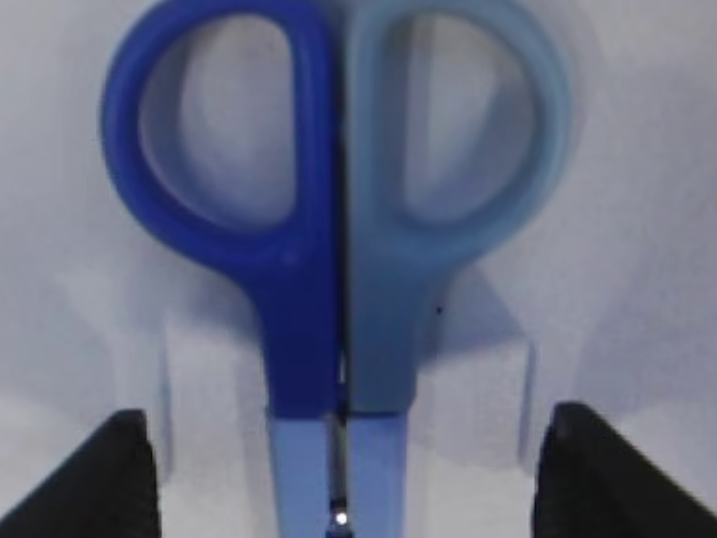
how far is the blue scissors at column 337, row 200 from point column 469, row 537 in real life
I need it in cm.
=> 5.6 centimetres
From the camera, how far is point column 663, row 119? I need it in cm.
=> 10.9 centimetres
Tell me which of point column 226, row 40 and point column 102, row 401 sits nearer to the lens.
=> point column 226, row 40
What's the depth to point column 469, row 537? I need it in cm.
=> 13.5 centimetres
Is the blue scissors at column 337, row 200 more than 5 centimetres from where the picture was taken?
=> yes
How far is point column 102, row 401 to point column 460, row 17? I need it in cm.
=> 6.9 centimetres
